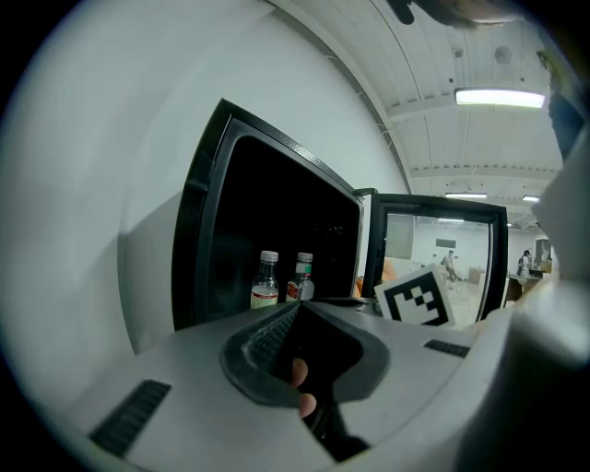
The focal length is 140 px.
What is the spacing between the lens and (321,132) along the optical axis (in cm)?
74.5

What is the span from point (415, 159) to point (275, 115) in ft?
10.646

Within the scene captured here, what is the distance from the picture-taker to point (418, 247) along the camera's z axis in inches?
11.00

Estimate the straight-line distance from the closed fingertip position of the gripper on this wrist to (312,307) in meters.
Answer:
0.015

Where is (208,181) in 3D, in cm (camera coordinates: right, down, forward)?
(-8.4, -5.0, 11.3)

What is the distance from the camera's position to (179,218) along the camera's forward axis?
9.9 cm

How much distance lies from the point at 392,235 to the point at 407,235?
4.0 centimetres

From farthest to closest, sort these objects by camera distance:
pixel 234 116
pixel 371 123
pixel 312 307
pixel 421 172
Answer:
1. pixel 421 172
2. pixel 371 123
3. pixel 234 116
4. pixel 312 307

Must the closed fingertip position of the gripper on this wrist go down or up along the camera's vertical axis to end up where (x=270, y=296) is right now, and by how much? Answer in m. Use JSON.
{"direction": "down", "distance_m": 0.086}

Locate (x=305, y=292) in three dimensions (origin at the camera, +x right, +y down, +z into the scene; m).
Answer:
(0.018, 0.151, 0.339)

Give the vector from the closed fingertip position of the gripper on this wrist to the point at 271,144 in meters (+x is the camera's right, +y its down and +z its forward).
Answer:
(-0.042, -0.168, 0.048)

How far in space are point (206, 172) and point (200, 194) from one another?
22 mm

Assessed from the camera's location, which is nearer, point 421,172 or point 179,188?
point 179,188

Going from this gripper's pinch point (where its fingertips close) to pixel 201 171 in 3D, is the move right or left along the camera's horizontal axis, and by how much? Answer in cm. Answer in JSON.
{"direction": "left", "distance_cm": 9.8}

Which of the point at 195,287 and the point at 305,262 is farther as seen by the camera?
the point at 305,262

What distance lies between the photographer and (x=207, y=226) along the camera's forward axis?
11.6 centimetres

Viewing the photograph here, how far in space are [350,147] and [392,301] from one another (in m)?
1.224

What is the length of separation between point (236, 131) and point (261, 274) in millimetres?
274

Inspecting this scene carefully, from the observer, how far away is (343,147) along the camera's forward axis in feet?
3.011

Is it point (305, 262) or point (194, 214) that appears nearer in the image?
point (194, 214)

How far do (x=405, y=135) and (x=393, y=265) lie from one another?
268.1 centimetres

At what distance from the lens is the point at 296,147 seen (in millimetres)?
187

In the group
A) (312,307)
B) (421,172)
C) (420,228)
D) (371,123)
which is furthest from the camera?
(421,172)

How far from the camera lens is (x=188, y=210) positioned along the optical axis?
10.4 centimetres

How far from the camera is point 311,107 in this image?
0.678 metres

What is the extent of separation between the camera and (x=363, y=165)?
1.157 meters

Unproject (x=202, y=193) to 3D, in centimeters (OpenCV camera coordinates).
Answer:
(-8.8, -3.7, 11.0)
